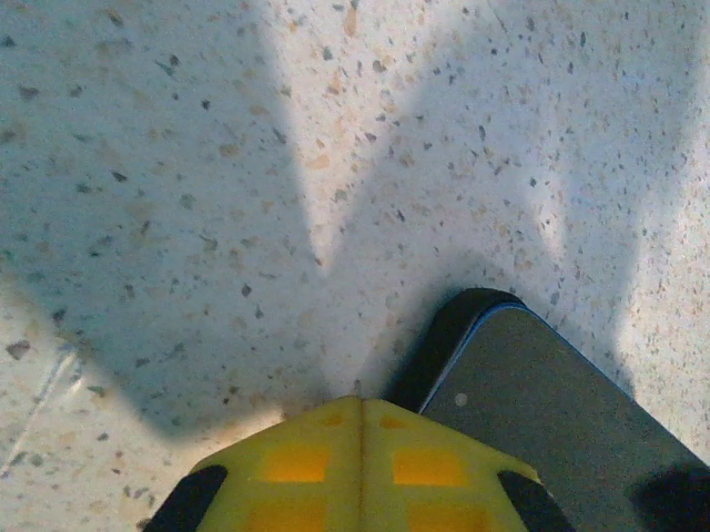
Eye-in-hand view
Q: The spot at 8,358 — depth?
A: 2.6 in.
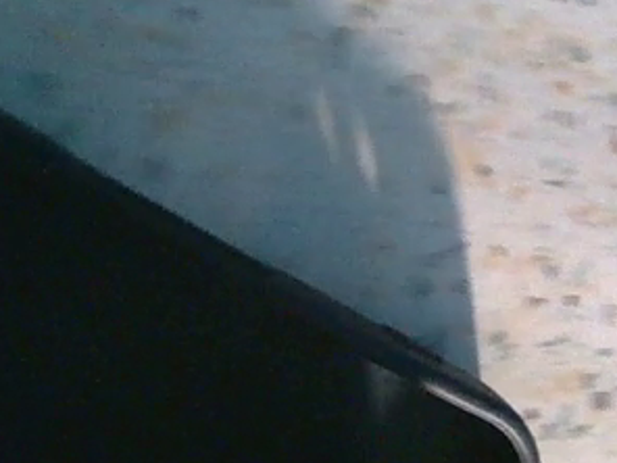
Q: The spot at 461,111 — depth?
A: 3.6 in.
